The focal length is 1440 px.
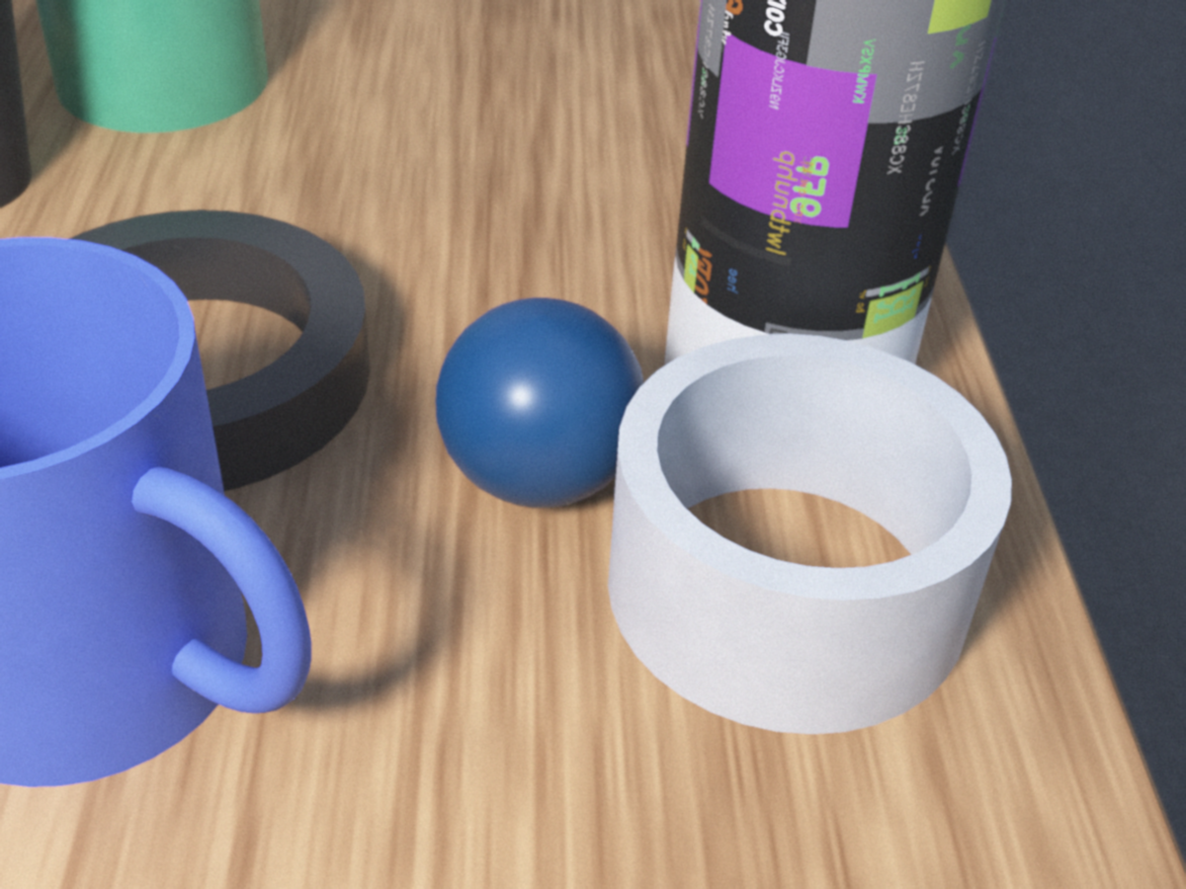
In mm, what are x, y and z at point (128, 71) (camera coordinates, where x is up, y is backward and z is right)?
(135, -520, -168)

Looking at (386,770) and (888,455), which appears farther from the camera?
(888,455)

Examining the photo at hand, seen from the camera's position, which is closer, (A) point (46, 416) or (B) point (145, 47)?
(A) point (46, 416)

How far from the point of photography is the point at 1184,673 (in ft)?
3.830

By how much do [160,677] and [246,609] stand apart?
0.161 feet

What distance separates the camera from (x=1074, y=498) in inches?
51.82

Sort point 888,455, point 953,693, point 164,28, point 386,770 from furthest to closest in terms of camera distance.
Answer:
1. point 164,28
2. point 888,455
3. point 953,693
4. point 386,770

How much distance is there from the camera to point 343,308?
16.64 inches

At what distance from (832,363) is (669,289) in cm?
11.2

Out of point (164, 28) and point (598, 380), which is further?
point (164, 28)

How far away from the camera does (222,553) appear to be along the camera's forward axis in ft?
0.914

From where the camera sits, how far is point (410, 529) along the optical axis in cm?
39.0

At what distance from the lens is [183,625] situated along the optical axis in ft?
1.041

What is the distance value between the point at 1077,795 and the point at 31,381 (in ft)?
0.871

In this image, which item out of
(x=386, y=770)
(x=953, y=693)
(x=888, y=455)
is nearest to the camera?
(x=386, y=770)

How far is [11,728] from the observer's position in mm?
310

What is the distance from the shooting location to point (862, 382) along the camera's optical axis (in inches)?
14.85

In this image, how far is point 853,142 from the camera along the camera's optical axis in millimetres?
353

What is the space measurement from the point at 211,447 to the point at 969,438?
0.181m

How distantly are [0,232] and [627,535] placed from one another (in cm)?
26.7

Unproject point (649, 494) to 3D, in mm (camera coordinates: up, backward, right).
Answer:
(-12, -335, 13)

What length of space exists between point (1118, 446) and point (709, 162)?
1.101 m

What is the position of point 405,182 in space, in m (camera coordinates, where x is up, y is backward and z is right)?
(0.095, -0.520, -0.068)
